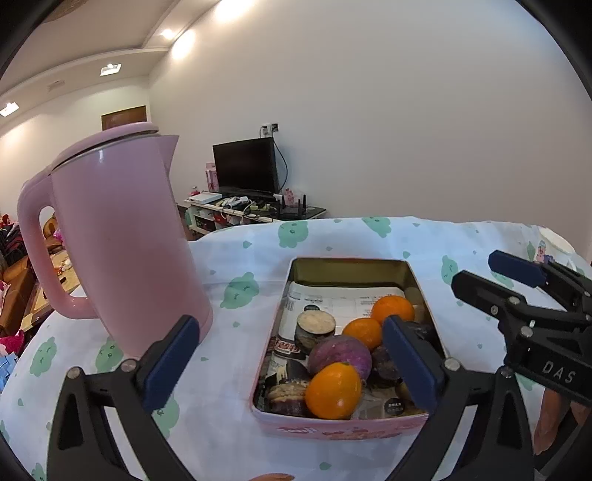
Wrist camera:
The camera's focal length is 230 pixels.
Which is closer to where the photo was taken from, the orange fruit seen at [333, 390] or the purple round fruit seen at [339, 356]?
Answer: the orange fruit
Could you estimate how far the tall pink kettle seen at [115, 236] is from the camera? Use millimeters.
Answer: 141 mm
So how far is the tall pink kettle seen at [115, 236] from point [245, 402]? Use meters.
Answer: 0.176 m
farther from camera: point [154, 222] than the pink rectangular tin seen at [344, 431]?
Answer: yep
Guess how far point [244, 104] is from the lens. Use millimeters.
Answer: 1680 mm
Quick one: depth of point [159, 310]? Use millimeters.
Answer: 184 mm
